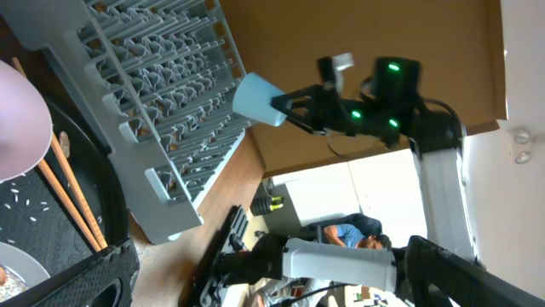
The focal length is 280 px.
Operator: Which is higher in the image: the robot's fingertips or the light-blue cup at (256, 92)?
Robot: the light-blue cup at (256, 92)
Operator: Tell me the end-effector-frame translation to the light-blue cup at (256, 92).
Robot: 0.028 meters left, 0.040 meters down and 0.392 meters forward
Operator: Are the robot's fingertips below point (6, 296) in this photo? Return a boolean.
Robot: false
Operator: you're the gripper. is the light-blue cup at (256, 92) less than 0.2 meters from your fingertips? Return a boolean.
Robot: false
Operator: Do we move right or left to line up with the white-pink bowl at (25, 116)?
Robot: left
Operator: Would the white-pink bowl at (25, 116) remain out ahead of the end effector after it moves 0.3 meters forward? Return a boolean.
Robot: false
